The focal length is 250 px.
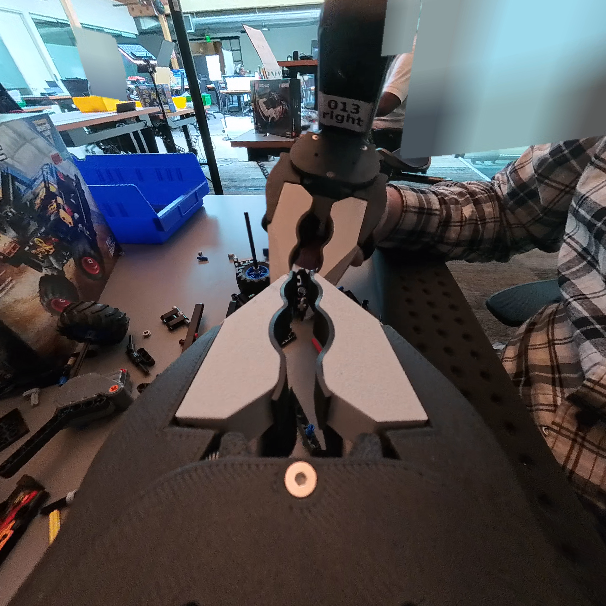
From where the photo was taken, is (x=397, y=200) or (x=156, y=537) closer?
(x=156, y=537)

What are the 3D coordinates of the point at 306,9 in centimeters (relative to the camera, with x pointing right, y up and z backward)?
(5.7, 502.0, -434.6)

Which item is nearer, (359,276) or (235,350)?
(235,350)

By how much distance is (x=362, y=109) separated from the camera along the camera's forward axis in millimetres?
182

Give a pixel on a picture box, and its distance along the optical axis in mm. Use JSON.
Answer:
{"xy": [42, 229], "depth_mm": 260}

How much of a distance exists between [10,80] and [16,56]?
1.559ft

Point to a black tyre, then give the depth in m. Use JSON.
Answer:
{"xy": [93, 323], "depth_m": 0.238}

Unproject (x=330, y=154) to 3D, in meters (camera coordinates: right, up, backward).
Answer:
(0.022, 0.117, -0.201)

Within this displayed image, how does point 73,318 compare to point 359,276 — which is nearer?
point 73,318

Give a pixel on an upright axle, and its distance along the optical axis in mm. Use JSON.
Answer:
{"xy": [252, 243], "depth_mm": 304}

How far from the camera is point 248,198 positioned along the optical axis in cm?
60.5

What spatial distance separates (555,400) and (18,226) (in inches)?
19.68

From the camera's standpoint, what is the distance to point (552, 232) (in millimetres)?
310

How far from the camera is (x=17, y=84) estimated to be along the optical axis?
4.470 meters

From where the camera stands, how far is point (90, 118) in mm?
1781

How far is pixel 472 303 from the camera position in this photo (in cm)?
137.1

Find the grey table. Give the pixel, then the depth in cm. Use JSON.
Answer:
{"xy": [170, 282], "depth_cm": 36.1}

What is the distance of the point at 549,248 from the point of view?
13.13 inches

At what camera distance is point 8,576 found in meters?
0.147

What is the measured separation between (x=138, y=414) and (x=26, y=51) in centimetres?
805.5

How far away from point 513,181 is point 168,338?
45.5cm
